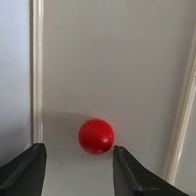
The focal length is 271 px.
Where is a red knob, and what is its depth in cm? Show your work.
Position in the image: (95, 136)
Edges: (96, 118), (96, 155)
Apparent size = 155 − 118 = 37 px
Physical size ≈ 2.0 cm
Depth = focal length × physical size / apparent size = 271 × 2.0 / 37 = 14.6 cm
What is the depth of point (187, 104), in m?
0.14
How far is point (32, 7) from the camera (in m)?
0.13
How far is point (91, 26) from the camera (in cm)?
13.2
